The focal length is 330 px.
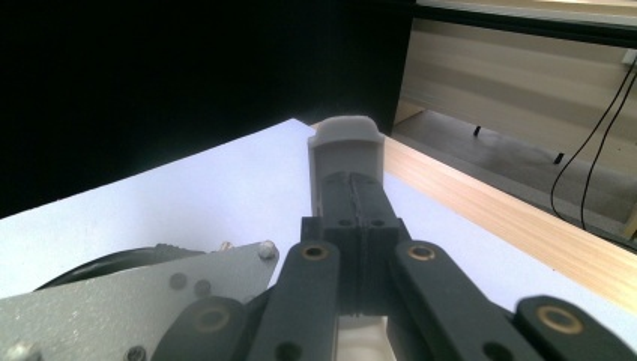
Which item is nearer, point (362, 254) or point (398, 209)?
point (362, 254)

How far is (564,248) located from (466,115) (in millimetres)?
1202

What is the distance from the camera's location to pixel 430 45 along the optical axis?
1.387 meters

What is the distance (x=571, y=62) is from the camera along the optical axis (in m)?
1.069

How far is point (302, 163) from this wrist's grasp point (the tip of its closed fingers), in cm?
31.9

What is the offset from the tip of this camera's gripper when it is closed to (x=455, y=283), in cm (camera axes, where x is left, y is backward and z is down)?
(-1.7, 5.2, 1.3)

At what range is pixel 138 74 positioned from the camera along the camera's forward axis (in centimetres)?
64.1

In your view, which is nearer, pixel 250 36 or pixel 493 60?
pixel 250 36

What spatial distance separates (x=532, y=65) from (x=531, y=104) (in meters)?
0.143

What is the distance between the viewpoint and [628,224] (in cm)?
117.5

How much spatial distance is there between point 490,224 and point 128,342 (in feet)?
1.207

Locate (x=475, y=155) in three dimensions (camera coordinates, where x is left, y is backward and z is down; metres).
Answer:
(-0.811, -1.677, -0.125)

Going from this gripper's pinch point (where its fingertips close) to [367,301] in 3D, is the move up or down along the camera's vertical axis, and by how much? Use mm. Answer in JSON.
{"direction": "down", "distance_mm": 24}

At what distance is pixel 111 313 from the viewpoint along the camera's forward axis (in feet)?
0.257

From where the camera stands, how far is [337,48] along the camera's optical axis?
38.85 inches

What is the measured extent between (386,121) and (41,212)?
3.943 feet

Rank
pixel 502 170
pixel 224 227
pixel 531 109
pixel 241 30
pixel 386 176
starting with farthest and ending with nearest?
pixel 502 170 → pixel 531 109 → pixel 241 30 → pixel 386 176 → pixel 224 227

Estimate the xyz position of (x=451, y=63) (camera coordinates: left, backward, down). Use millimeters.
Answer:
(-556, -1356, -484)

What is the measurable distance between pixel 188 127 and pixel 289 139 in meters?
0.384

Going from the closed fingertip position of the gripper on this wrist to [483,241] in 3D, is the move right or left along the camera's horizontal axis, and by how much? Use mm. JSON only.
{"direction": "right", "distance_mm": 149}

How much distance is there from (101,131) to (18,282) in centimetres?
43.3

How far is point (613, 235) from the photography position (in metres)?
1.179

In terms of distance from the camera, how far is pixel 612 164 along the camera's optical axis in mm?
1121

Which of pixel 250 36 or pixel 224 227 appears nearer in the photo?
pixel 224 227

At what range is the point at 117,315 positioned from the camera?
0.078 meters

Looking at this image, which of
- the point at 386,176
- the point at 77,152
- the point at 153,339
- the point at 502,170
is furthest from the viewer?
the point at 502,170

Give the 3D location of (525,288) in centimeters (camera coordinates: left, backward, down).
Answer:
(-17.1, -26.7, 8.9)
